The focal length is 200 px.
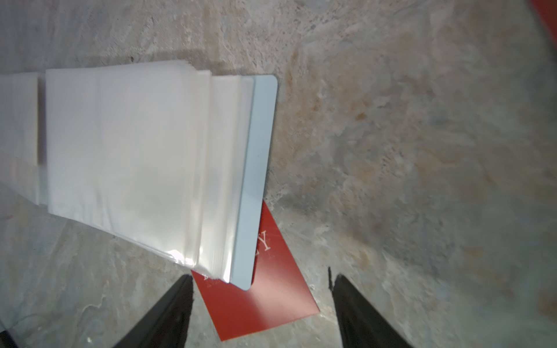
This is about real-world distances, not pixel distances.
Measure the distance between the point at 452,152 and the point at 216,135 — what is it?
0.147 m

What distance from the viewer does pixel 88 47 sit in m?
0.217

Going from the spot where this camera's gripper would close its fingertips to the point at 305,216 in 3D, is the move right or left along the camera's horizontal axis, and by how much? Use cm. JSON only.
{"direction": "right", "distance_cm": 2.6}

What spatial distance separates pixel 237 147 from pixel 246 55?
0.063 metres

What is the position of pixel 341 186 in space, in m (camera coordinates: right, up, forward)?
(0.048, -0.007, 0.124)

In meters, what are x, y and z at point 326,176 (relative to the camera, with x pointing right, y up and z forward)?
(0.039, -0.002, 0.127)

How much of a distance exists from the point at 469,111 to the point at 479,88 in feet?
0.036

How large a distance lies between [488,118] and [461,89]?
0.018 metres

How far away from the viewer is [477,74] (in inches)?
3.80

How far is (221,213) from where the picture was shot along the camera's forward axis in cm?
15.2

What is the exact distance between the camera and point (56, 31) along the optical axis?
0.789 ft

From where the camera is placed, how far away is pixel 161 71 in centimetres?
16.8

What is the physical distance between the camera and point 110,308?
0.748ft

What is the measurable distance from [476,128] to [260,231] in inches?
5.33

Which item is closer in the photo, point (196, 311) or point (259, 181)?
point (259, 181)

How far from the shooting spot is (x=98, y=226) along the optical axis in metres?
0.197

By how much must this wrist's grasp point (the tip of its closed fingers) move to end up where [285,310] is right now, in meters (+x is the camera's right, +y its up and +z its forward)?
(0.013, -0.042, 0.047)

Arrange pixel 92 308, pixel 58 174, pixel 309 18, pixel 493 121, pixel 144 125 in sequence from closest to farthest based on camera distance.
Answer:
pixel 493 121 < pixel 309 18 < pixel 144 125 < pixel 58 174 < pixel 92 308

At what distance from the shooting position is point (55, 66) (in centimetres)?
24.6

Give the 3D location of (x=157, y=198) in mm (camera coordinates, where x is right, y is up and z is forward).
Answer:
(-95, -20, 171)

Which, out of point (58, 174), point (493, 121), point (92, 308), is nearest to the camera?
point (493, 121)

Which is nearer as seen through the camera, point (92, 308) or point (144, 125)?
point (144, 125)

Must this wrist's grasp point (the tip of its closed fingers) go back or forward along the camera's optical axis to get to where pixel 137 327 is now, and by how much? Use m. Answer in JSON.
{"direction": "back", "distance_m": 0.030}

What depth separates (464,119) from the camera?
0.326 ft

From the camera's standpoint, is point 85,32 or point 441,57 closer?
point 441,57

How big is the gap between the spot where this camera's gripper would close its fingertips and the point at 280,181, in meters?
0.064

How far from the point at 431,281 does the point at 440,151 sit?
0.220ft
